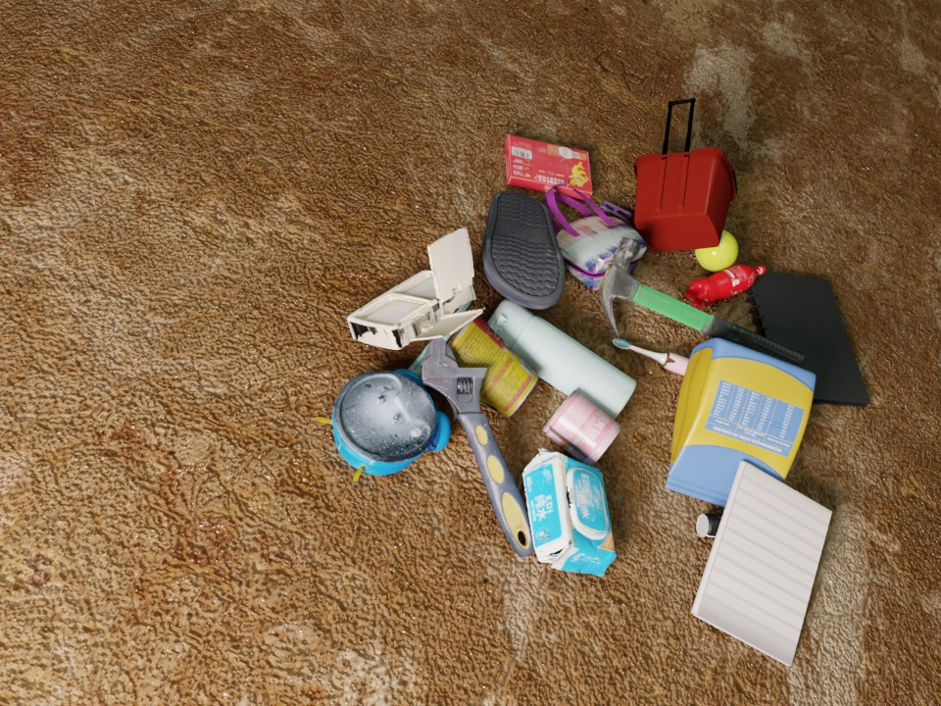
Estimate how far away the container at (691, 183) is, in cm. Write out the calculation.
Edges: (687, 98), (684, 250)
Real size ≈ 23.0 cm
Apparent size = sqrt((687 - 684)^2 + (250 - 98)^2) = 152 px
Focal length ≈ 900 px
Distance = focal length * real size / apparent size = 900 * 23.0 / 152 = 136.2 cm
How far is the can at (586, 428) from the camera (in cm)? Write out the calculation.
Edges: (557, 409), (607, 449)
Real size ≈ 7.9 cm
Apparent size = sqrt((607 - 557)^2 + (449 - 409)^2) = 64 px
Distance = focal length * real size / apparent size = 900 * 7.9 / 64 = 111.1 cm
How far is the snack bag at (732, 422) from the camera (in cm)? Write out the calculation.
Edges: (765, 354), (714, 505)
Real size ≈ 21.2 cm
Apparent size = sqrt((765 - 714)^2 + (505 - 354)^2) = 159 px
Distance = focal length * real size / apparent size = 900 * 21.2 / 159 = 120.0 cm
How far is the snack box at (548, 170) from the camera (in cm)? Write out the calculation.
Edges: (504, 158), (591, 176)
Real size ≈ 13.5 cm
Apparent size = sqrt((591 - 504)^2 + (176 - 158)^2) = 89 px
Distance = focal length * real size / apparent size = 900 * 13.5 / 89 = 136.5 cm
